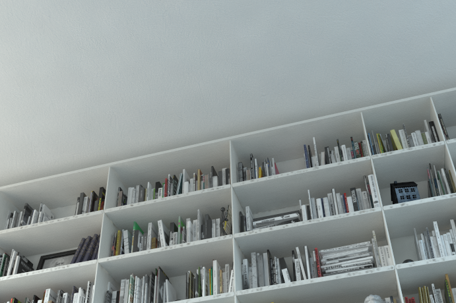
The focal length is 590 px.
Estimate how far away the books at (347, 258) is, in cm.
327.1
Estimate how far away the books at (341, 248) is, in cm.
330.6
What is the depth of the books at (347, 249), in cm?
329.3
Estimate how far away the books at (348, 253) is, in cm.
327.1
